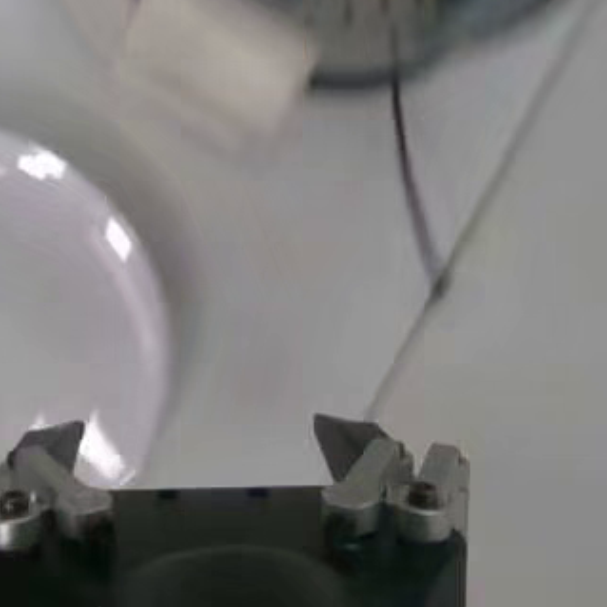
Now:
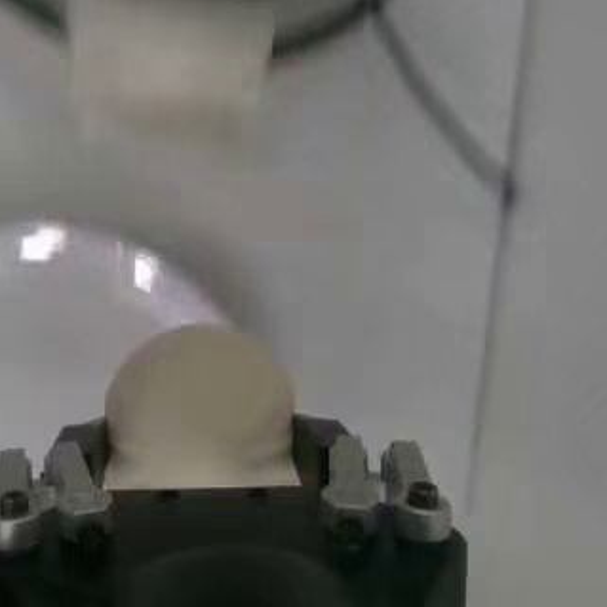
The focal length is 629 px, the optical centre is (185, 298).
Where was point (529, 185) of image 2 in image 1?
[458, 285]
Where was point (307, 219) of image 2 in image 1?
[266, 235]
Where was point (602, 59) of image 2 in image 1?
[558, 206]
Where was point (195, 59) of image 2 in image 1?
[244, 60]
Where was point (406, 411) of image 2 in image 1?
[281, 435]
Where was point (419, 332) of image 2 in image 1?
[320, 371]
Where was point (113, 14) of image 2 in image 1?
out of view
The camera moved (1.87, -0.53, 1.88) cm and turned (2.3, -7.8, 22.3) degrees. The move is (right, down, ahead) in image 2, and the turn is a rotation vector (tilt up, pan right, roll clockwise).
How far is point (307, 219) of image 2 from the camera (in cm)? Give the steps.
Match in image 1: (266, 235)
Lens distortion: small
With the camera's turn undone = (266, 235) rotated by (-2.3, 7.8, -22.3) degrees = (326, 215)
Shift in x = 326 - 307 = 19 px
Pixels from centre = 326 - 185 = 141 px
Depth = (focal length * move right - pixels from centre * move ahead) / shift = (629 * 1.87 - 141 * 1.88) / 19 = (1176.23 - 265.08) / 19 = 911.15 / 19 = 48.0 cm
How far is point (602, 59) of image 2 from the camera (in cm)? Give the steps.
Match in image 1: (558, 206)
Lens distortion: too large to triangulate
Estimated depth: about 51.3 cm
